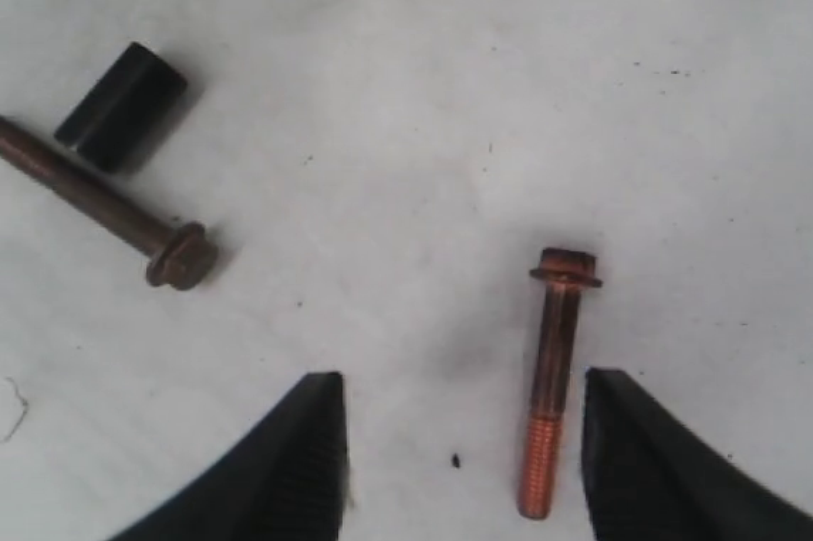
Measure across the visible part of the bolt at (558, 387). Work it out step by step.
Physical span ~ 6.9 cm
Edges: (552, 497), (567, 250)
Apparent span = sqrt((567 - 552)**2 + (497 - 250)**2) = 247 px
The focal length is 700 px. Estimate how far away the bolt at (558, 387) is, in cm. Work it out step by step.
Distance from the camera = focal length * physical span / apparent span = 700 * 6.9 / 247 = 19.6 cm
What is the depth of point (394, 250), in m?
0.20
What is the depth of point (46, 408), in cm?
19.1
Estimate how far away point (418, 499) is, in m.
0.20
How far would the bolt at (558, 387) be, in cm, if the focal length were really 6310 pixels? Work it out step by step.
Distance from the camera = focal length * physical span / apparent span = 6310 * 6.9 / 247 = 176.3 cm
